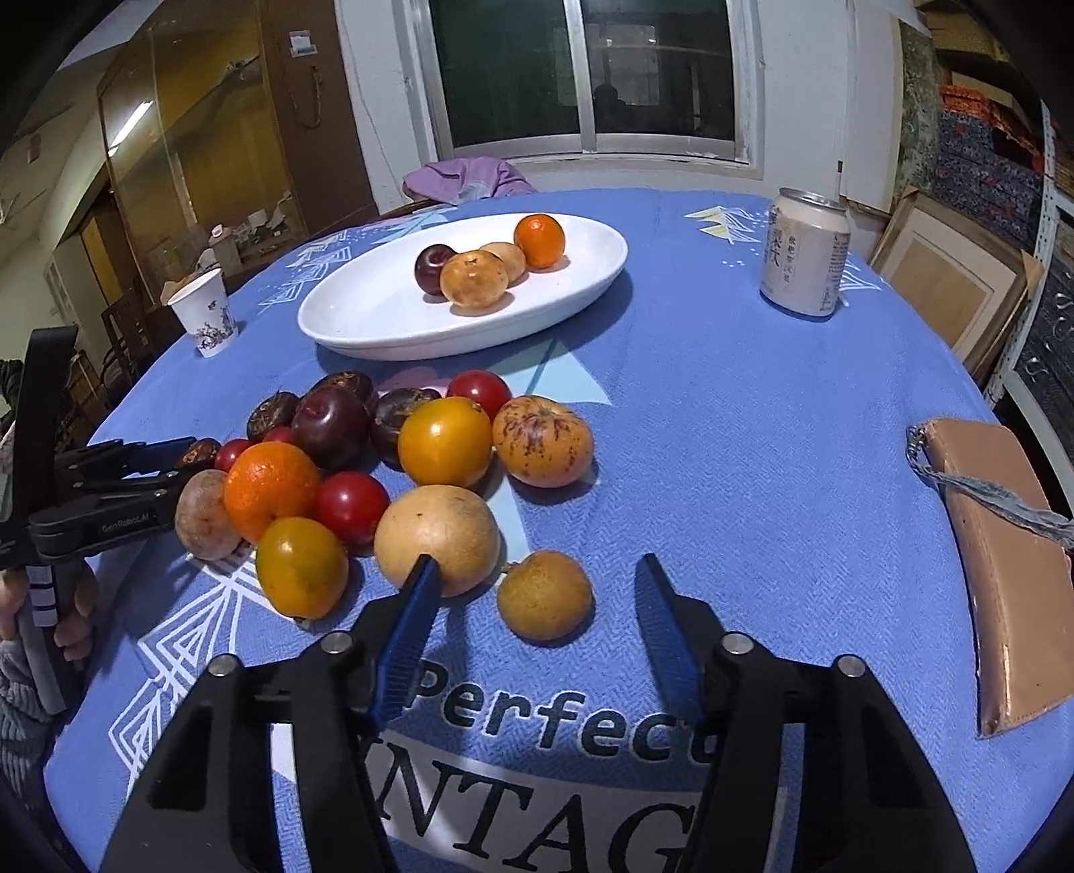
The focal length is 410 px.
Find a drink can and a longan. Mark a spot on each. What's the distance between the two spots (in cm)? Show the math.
Drink can: pixel (803, 252), depth ≈ 21.5 cm
Longan: pixel (546, 593), depth ≈ 11.5 cm
Gap in the image plane ≈ 25.4 cm
Depth gap = 21.5 - 11.5 = 10.0 cm
Straight-line distance = √(gap in the image plane² + depth gap²) = √(25.4² + 10.0²) = 27.3 cm
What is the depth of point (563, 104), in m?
1.039
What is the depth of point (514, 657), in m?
0.123
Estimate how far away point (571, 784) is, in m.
0.090
